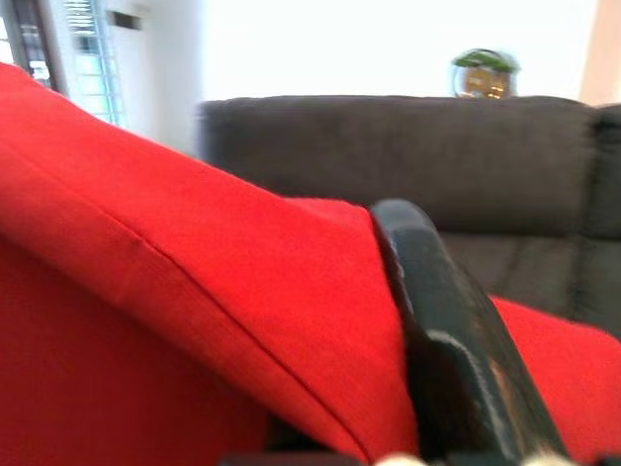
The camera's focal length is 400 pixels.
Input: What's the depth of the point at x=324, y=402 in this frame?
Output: 6.3 cm or so.
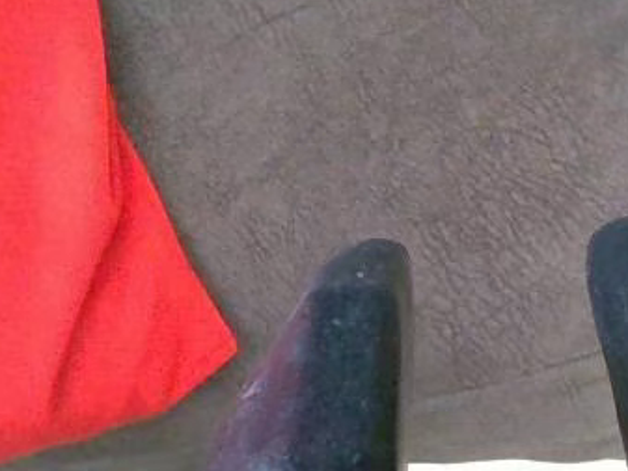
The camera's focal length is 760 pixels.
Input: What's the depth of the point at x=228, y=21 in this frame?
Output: 21.4 cm or so.
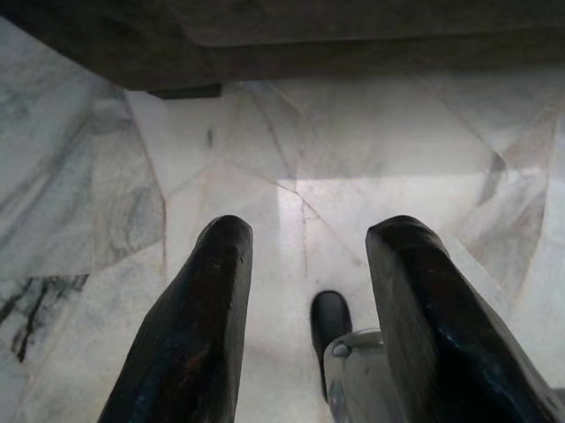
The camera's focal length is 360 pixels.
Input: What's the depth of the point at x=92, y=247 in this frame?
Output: 69.1 cm or so.
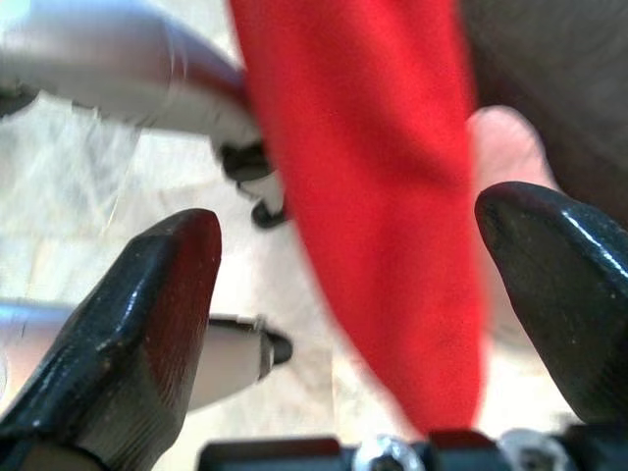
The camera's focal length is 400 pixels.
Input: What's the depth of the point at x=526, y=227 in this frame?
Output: 8.1 cm or so.
